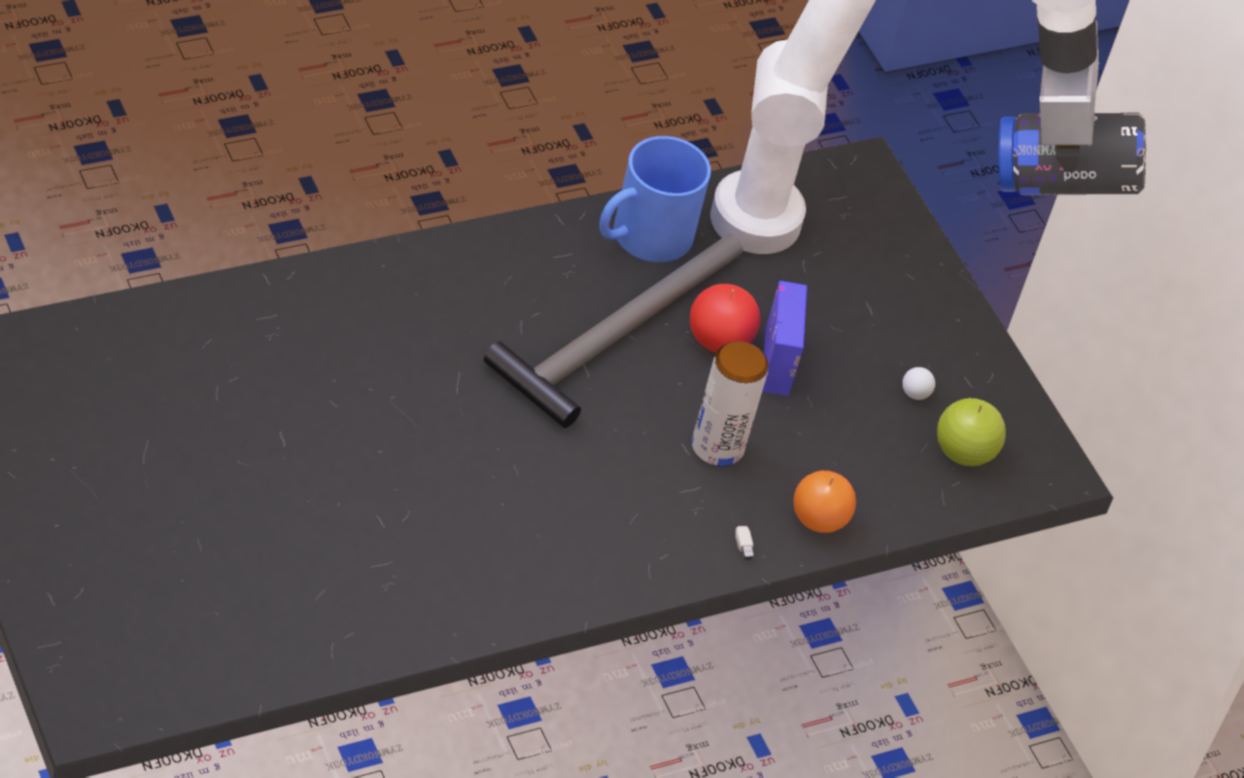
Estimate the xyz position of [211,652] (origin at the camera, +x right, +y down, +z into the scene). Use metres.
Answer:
(-0.375, 0.240, 3.002)

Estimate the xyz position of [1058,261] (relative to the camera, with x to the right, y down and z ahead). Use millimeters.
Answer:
(514, -150, 3872)

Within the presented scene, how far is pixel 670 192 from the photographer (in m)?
3.451

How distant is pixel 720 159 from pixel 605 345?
1.396m

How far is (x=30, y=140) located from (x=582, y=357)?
144.7 cm

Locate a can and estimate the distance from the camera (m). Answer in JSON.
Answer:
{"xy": [730, 403], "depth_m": 3.171}

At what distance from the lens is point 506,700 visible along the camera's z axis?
3990 millimetres

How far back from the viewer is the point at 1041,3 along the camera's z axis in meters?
3.188

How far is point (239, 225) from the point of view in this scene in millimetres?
4434

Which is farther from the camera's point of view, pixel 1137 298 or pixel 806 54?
pixel 1137 298

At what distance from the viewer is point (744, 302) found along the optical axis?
3.310 meters

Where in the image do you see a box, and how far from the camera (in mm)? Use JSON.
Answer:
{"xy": [784, 336], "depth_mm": 3272}

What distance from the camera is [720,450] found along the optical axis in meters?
3.224

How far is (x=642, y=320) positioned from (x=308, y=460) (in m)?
0.391

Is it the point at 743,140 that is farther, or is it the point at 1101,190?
the point at 743,140

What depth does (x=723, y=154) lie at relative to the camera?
4.675 meters

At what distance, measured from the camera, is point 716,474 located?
3.240m

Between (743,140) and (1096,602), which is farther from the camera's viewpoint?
(743,140)

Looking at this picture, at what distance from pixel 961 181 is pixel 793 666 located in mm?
936
